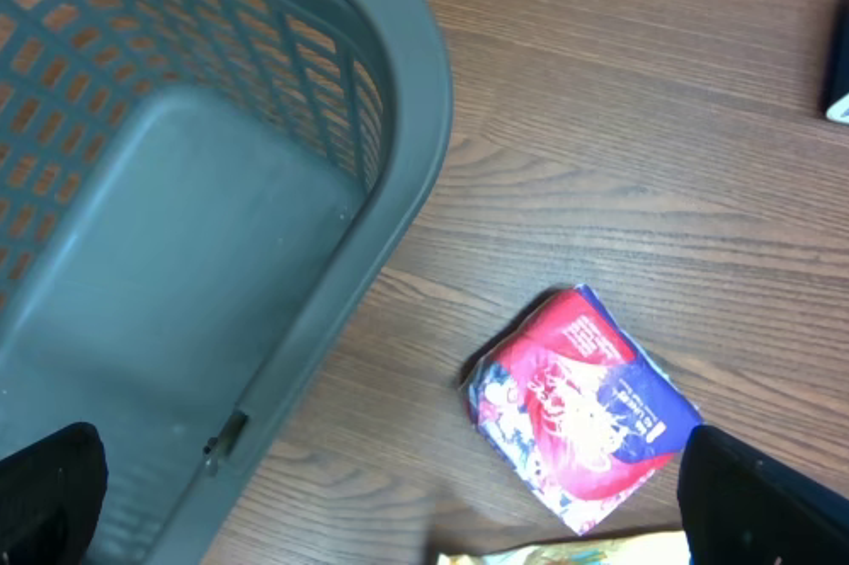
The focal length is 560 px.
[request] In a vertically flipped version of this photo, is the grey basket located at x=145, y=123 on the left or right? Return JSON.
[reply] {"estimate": "left"}
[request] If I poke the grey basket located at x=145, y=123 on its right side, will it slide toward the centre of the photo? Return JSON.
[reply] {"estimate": "no"}
